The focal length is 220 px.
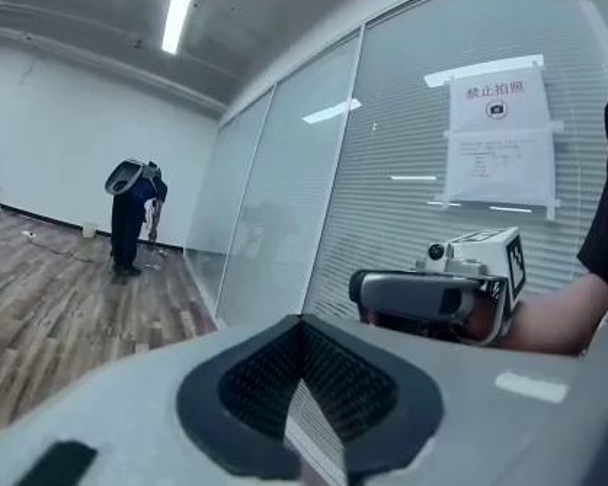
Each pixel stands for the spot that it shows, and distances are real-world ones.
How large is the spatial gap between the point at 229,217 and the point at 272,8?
8.982 ft

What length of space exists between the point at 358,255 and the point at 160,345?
147.9cm

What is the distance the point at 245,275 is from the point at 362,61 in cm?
163.0

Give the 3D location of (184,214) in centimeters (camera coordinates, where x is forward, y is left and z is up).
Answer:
(362.6, 216.1, 47.1)

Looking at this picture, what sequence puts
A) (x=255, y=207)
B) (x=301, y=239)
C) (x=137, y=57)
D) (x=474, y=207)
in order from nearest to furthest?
(x=474, y=207) < (x=301, y=239) < (x=255, y=207) < (x=137, y=57)

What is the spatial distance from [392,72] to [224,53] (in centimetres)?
351.9

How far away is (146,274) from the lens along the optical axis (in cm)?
234.2

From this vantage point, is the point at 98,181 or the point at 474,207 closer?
the point at 474,207

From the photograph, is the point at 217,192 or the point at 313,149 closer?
the point at 313,149

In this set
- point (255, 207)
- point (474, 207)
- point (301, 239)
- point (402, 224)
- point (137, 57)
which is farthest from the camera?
point (137, 57)

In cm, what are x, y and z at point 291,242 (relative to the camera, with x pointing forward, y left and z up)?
(124.7, 6.9, 0.3)

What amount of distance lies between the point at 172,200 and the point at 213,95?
6.573ft

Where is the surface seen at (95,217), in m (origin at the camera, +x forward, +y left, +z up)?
(2.750, 3.408, 0.305)

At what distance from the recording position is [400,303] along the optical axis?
0.15 m

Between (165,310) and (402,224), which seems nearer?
(402,224)

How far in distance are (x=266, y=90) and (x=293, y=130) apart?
1027mm

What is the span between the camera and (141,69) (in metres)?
2.26

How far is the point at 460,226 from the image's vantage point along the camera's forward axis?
60.3cm

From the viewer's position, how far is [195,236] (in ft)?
10.54

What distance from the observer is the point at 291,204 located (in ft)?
4.26

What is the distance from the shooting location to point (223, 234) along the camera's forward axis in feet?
7.14

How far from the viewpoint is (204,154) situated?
11.764 ft

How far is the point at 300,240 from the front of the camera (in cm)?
118.9
